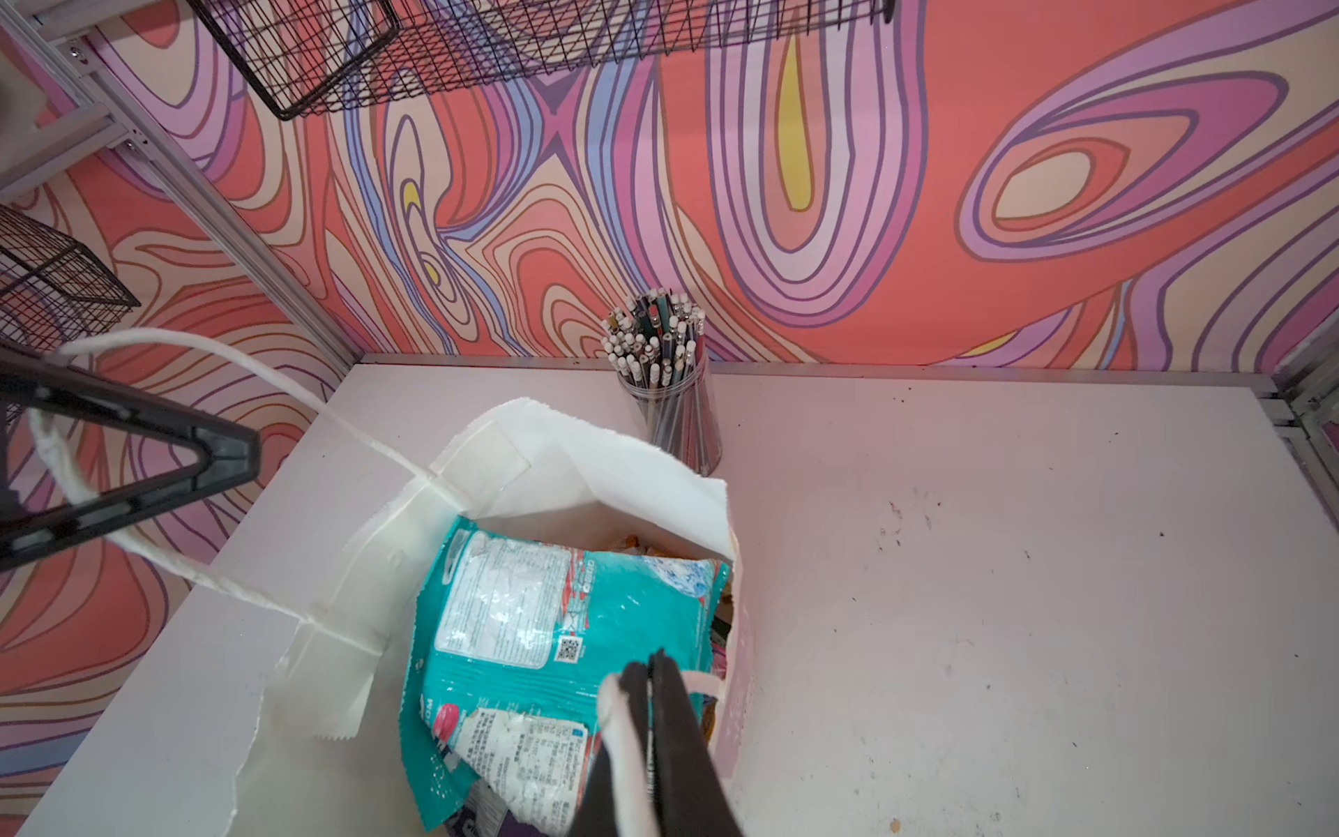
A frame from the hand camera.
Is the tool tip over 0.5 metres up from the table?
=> no
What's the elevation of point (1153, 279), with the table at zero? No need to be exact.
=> It's 0.09 metres up.
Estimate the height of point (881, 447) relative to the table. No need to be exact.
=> Its height is 0.00 metres.
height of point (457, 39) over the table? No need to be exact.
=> Its height is 0.35 metres.
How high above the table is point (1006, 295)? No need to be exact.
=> It's 0.07 metres up.
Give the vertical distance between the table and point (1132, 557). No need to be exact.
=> It's 0.00 metres up.
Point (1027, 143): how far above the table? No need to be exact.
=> It's 0.21 metres up.
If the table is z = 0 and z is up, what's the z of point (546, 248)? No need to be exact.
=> It's 0.15 metres up.
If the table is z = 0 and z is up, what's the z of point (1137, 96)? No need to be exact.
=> It's 0.23 metres up.
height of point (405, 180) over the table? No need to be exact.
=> Its height is 0.24 metres.
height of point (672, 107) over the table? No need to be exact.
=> It's 0.27 metres up.
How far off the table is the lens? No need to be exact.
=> It's 0.44 metres up.
